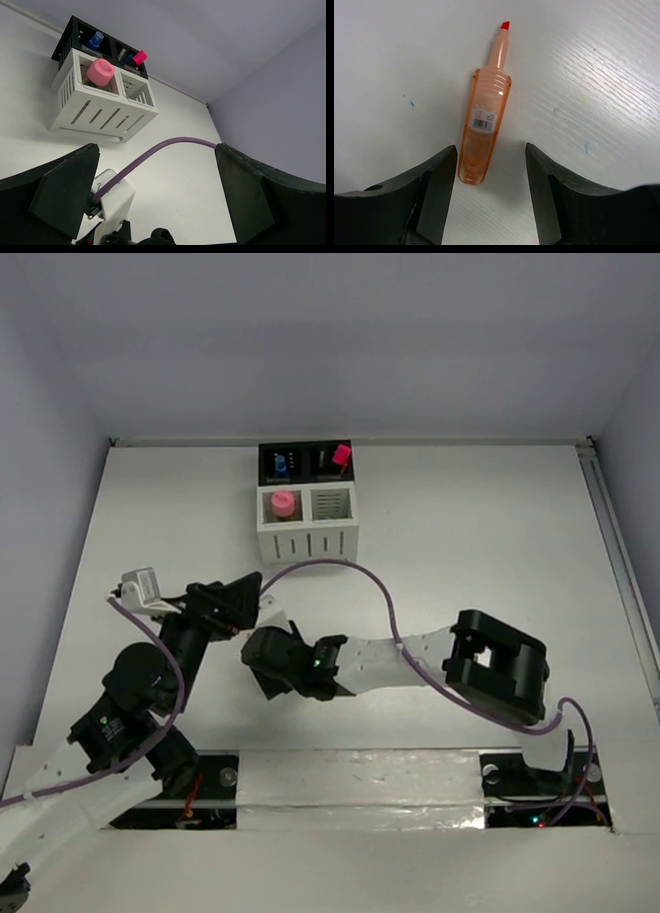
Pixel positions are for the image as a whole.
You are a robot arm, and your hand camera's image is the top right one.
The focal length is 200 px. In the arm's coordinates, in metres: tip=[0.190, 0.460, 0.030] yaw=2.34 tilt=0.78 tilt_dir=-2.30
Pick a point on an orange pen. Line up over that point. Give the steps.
Orange pen: pixel (485, 128)
Going straight down, the gripper lands at: (490, 150)
Offset right in the image ~ -0.003 m
Offset up in the image ~ 0.017 m
Image right, in the arm's axes = (cos(yaw), sin(yaw)) = (cos(2.34), sin(2.34)) = (-0.696, 0.718)
Image up, in the arm's axes = (-sin(yaw), cos(yaw)) = (-0.718, -0.696)
Move = offset right * image right + offset up * image up = -0.003 * (-0.696, 0.718) + 0.017 * (-0.718, -0.696) = (-0.010, -0.014) m
Goal = tip + move = (0.190, 0.460) + (-0.010, -0.014) = (0.180, 0.446) m
Distance to move = sqrt((-0.010)**2 + (-0.014)**2) = 0.017 m
Lined up already (within 0.02 m)? 0.017 < 0.02, so yes
